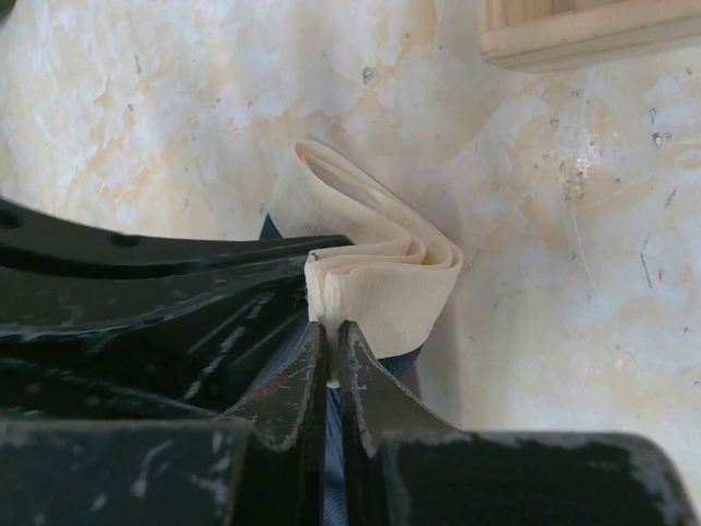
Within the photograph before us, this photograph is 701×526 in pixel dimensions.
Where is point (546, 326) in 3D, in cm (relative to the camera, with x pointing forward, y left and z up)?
(17.0, -7.0, -2.3)

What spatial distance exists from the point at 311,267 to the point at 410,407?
0.231 ft

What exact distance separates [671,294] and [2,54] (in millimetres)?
450

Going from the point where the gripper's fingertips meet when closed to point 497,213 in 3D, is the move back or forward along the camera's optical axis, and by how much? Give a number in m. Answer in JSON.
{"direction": "forward", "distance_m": 0.021}

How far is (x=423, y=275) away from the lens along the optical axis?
0.159 metres

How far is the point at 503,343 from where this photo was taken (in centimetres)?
18.1

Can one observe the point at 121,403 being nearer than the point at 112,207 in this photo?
Yes

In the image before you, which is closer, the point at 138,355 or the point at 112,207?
the point at 138,355

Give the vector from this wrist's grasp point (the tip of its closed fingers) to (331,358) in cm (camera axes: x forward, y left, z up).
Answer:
(-3.2, 0.1, -0.2)

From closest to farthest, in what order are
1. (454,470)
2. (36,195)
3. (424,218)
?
1. (454,470)
2. (424,218)
3. (36,195)

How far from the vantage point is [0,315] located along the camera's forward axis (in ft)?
0.369

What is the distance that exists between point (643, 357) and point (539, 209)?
59 millimetres

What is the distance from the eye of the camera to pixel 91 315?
0.127m

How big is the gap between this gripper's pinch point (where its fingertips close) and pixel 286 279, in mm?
27

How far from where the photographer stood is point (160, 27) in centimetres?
24.7

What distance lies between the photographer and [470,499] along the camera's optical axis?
0.099 ft

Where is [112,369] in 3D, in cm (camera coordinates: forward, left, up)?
(14.2, 7.2, -3.2)

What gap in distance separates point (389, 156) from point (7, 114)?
1.153 ft

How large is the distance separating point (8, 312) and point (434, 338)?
0.146 m

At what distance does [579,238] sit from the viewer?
156 mm

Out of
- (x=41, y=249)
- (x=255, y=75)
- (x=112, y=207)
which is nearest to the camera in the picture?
(x=41, y=249)

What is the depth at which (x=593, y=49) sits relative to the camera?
0.113 meters

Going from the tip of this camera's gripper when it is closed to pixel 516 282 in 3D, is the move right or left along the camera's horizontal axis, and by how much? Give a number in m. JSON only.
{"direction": "right", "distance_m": 0.064}

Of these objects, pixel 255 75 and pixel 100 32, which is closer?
pixel 255 75

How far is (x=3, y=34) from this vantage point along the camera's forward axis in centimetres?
34.5

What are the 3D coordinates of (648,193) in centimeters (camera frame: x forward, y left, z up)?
(14.2, -9.0, 2.1)

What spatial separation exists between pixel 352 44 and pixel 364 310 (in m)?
0.107
